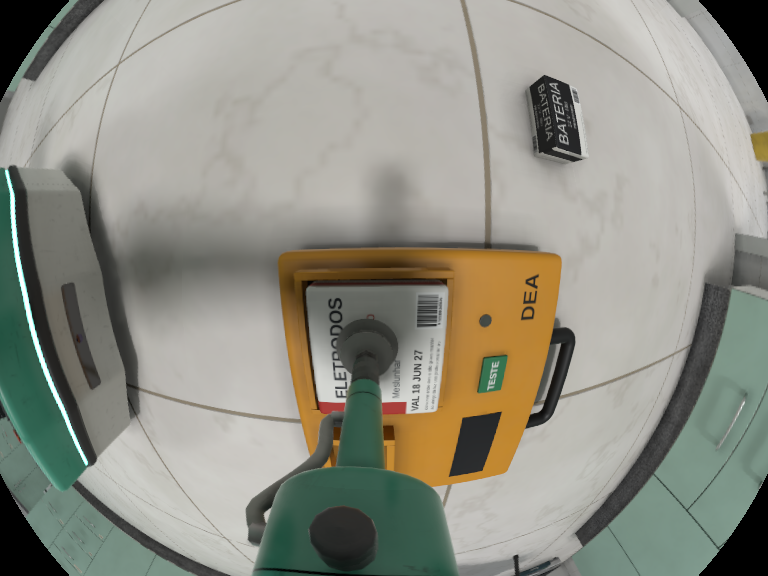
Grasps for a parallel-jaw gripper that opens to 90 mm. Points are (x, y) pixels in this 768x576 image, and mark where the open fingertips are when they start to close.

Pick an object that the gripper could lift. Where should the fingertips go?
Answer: [[530, 147], [577, 168]]

